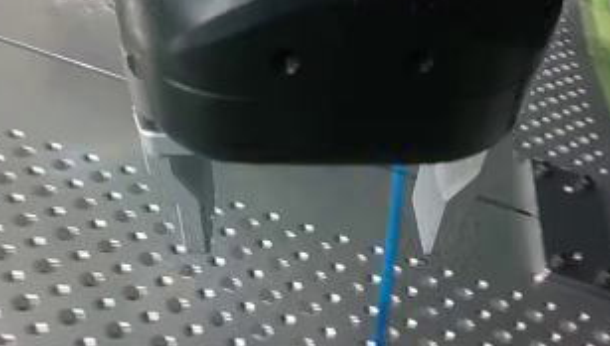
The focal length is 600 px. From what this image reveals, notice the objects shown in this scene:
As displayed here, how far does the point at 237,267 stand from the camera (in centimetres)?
29.0

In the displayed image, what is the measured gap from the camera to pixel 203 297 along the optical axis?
27.2 cm

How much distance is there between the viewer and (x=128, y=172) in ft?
1.027

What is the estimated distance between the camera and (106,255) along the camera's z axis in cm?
27.2

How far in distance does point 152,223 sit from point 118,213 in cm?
1.7

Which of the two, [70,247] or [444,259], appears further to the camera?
[444,259]

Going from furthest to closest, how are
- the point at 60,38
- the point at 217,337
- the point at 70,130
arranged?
the point at 60,38 > the point at 70,130 > the point at 217,337

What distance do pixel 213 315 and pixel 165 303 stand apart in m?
0.022

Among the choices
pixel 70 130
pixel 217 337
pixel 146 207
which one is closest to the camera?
pixel 217 337

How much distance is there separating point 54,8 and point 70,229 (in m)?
0.183

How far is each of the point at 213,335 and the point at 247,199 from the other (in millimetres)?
85

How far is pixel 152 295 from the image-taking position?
264mm

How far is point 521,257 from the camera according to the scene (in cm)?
35.4

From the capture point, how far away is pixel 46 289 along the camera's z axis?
25.1 cm

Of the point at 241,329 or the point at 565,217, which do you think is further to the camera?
the point at 565,217

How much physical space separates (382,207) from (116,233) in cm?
15.1

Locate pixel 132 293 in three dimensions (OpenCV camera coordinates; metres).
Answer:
(-0.077, 0.054, 0.264)

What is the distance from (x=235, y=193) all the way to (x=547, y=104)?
28.5cm

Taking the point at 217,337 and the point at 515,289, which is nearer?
the point at 217,337

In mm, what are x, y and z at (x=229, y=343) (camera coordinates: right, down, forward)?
(-33, 74, 259)

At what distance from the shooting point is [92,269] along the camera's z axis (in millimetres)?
264

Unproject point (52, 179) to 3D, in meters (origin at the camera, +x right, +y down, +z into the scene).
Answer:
(-0.125, 0.003, 0.293)

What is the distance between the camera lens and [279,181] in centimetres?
33.9
